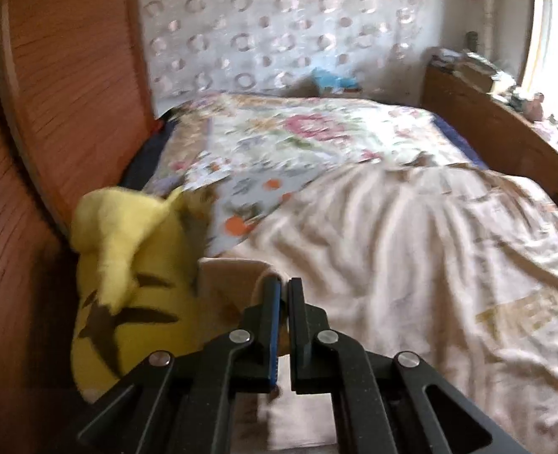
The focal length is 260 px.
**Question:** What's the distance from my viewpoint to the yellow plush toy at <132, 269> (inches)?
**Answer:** Depth: 11.6 inches.

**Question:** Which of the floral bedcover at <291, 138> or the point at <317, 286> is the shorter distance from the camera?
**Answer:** The point at <317, 286> is closer.

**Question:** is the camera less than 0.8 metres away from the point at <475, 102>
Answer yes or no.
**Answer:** No

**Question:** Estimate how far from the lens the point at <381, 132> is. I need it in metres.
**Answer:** It's roughly 1.005 metres from the lens.

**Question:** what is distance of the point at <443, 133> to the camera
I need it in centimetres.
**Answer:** Roughly 110.3 centimetres from the viewpoint.

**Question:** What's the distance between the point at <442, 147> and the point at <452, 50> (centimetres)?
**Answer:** approx 152.5 centimetres

